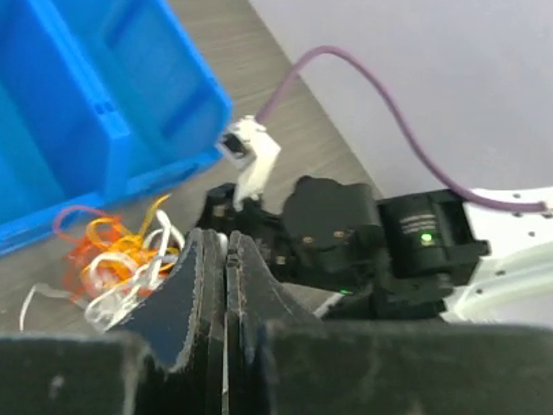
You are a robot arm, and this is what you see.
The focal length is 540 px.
- farthest of the spot at (537, 134) and the spot at (103, 137): the spot at (537, 134)
- the spot at (456, 385) or the spot at (54, 215) farther away: the spot at (54, 215)
- the spot at (292, 258) depth: 444 mm
- the spot at (446, 33) z-depth: 778 mm
- distance from camera to the spot at (145, 103): 623 mm
- estimated 3D distance, the spot at (446, 33) to the spot at (145, 103): 447 mm
